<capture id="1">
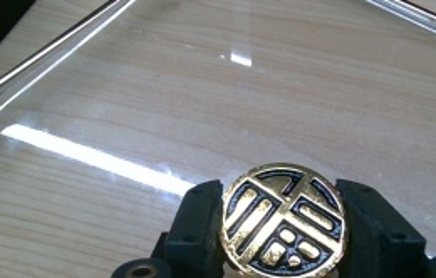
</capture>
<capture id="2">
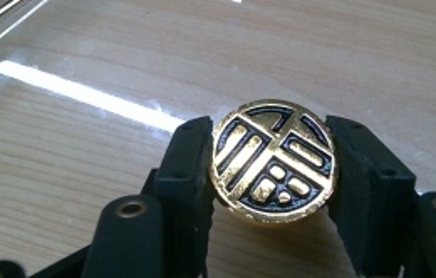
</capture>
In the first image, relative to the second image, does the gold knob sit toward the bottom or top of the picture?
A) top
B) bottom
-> B
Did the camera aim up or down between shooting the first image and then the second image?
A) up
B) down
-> B
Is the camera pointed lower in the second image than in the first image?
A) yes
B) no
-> A
